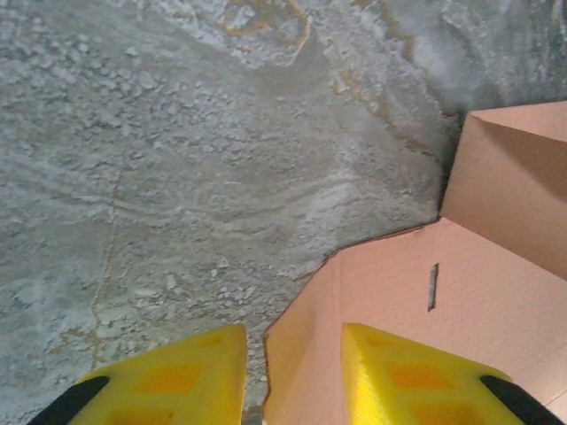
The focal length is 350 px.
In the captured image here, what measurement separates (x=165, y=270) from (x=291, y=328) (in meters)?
0.04

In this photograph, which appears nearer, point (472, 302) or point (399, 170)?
point (399, 170)

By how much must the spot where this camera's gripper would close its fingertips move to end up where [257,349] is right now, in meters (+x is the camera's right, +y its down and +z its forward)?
(-0.011, 0.006, 0.013)

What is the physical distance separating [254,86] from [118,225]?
0.05 m

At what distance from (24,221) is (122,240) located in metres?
0.02

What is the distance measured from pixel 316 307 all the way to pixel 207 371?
0.170ft

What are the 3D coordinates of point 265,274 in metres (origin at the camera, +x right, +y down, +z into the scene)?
(-0.006, 0.018, 0.100)

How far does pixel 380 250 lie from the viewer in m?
0.12

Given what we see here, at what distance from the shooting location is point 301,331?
11.1 centimetres

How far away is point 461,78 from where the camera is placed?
4.46 inches

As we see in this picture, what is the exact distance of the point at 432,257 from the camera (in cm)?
13.0

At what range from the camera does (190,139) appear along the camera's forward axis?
81 mm

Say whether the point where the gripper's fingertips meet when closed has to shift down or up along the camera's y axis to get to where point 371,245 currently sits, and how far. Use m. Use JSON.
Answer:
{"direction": "up", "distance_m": 0.024}

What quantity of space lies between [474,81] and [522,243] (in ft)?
0.18

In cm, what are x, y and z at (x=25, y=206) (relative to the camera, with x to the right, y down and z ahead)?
(-5.3, -0.1, 7.0)

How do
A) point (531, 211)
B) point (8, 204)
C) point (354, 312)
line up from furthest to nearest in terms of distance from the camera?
1. point (354, 312)
2. point (531, 211)
3. point (8, 204)

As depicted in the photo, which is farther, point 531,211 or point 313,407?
point 313,407

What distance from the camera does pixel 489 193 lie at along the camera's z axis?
0.346ft

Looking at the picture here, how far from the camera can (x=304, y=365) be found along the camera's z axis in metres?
0.12

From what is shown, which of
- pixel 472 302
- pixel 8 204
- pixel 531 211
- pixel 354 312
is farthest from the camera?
pixel 472 302

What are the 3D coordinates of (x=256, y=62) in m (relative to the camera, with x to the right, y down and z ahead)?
(-0.008, -0.036, 0.083)

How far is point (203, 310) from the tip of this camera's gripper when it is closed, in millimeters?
26

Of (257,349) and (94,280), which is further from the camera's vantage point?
(257,349)

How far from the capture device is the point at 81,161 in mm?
72

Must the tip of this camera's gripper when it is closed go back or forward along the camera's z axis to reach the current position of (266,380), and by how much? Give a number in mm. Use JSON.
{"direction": "forward", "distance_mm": 17}

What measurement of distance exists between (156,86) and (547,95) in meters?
0.15

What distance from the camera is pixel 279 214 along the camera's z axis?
97mm
